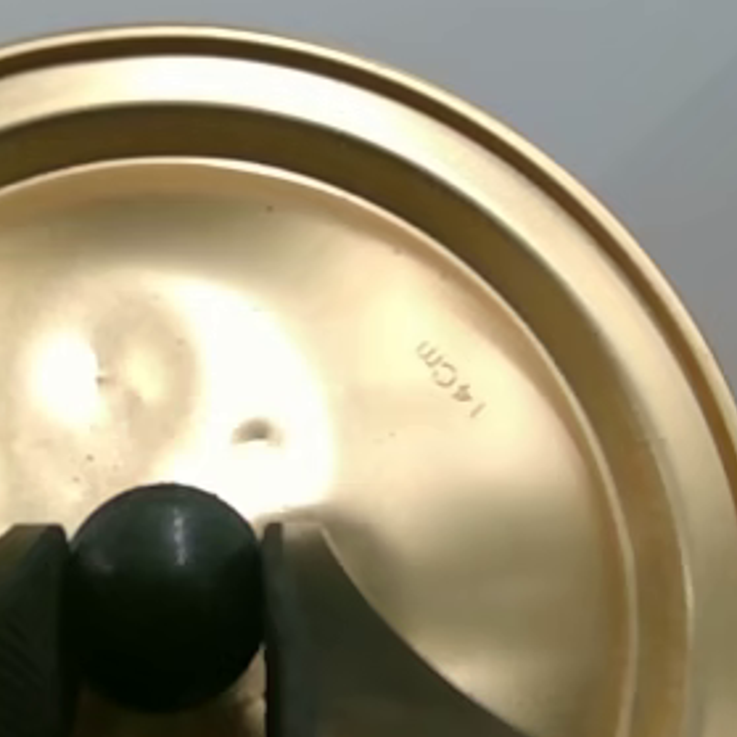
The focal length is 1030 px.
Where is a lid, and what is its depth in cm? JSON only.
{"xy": [75, 270], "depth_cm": 15.5}
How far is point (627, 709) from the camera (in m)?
0.142
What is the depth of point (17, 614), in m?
0.102
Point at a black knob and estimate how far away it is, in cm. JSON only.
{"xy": [162, 582], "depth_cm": 12.2}
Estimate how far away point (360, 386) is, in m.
0.153
